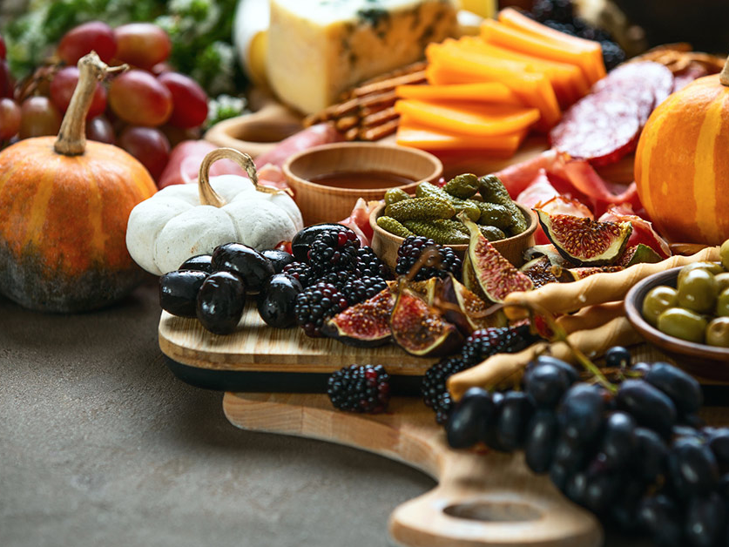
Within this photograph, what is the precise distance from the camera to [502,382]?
5.66 feet

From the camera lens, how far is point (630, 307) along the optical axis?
1781 millimetres

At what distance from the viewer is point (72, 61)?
9.91 ft

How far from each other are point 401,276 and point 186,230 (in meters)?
0.62

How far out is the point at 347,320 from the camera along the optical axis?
192 centimetres

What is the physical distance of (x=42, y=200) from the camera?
7.93 feet

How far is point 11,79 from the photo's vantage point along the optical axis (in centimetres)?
295

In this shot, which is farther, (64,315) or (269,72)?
(269,72)

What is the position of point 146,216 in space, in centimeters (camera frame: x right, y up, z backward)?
(-58, 15, -235)

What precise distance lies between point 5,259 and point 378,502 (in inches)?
54.1

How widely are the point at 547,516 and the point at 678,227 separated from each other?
1.18 meters

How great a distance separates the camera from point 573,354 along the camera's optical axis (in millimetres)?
1764

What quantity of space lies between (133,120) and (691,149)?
1.86m

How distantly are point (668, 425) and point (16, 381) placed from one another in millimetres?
1553

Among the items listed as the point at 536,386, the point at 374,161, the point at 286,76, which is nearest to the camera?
the point at 536,386

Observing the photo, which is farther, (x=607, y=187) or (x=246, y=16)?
(x=246, y=16)

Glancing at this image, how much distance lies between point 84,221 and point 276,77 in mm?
1451

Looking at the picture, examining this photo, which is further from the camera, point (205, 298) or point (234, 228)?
point (234, 228)

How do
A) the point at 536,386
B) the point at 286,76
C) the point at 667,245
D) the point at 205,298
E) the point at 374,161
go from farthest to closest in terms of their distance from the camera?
the point at 286,76 → the point at 374,161 → the point at 667,245 → the point at 205,298 → the point at 536,386

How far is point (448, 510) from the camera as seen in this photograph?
5.13 ft

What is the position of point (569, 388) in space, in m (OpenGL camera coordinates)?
(0.37, -0.21, -1.56)

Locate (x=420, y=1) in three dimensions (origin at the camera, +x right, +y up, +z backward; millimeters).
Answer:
(227, 1105, -3536)

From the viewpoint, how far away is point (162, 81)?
3.18 metres
